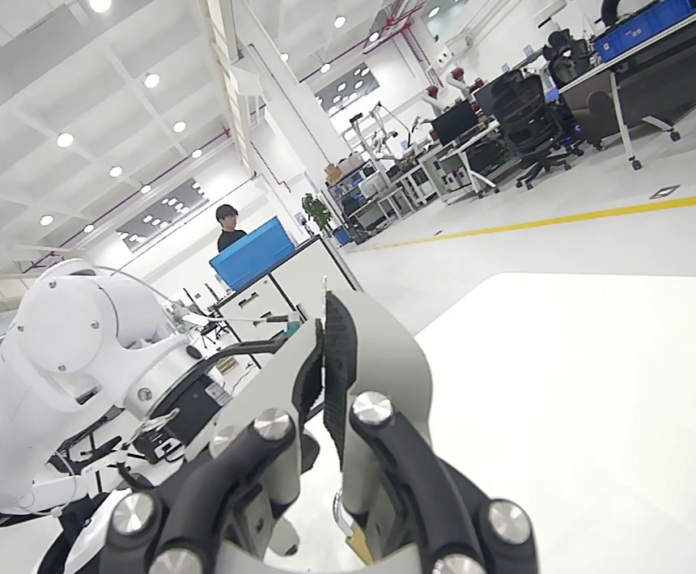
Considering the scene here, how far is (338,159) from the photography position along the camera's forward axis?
5.637m

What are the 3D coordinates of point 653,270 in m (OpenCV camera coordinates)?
(1.294, -0.069, 1.737)

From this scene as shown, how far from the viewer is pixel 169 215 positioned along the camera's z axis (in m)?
6.718

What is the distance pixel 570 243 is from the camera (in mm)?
2495

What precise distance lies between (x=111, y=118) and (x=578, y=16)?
17.989 ft

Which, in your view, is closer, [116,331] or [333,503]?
[116,331]

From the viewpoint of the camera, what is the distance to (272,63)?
17.544 feet

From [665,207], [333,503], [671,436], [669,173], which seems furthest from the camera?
[669,173]

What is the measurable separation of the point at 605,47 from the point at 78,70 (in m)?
4.858

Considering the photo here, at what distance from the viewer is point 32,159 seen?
14.692ft

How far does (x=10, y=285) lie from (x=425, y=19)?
8.553 m

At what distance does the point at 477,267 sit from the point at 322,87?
5.364 m

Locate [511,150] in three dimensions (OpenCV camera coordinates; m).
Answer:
(1.760, -1.473, 4.441)

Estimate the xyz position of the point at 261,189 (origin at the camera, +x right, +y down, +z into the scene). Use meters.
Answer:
(-1.511, -1.793, 6.994)

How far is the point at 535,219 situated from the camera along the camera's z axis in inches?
127.95

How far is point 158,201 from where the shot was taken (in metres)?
6.679

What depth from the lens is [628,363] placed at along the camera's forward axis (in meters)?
0.352

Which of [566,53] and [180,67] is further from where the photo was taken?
[180,67]

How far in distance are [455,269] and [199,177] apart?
527.0cm

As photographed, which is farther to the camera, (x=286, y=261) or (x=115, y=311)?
(x=286, y=261)

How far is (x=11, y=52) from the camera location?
10.240ft

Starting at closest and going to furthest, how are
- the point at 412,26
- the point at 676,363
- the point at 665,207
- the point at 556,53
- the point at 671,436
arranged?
the point at 671,436 < the point at 676,363 < the point at 665,207 < the point at 556,53 < the point at 412,26

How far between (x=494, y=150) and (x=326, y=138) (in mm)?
2191
